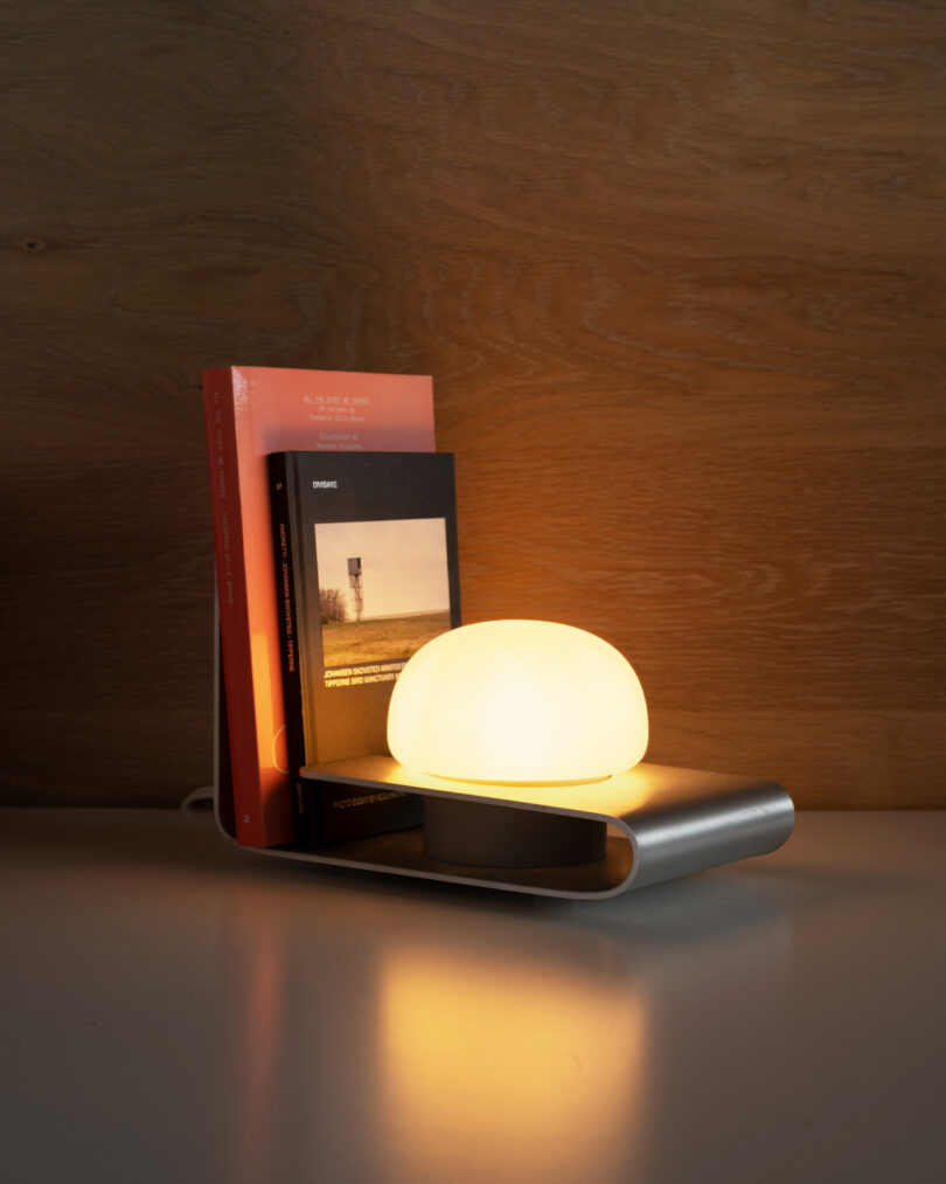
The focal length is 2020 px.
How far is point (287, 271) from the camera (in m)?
1.174
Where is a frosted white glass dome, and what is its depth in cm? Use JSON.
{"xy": [517, 706], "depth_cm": 94.7}
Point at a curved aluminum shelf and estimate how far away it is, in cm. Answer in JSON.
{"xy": [630, 809], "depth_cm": 91.8}
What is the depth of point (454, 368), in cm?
116.7
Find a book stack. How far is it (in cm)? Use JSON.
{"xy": [320, 583], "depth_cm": 102.5}
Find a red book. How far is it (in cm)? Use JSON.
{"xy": [250, 547], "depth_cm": 101.2}
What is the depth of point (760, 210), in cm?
113.5
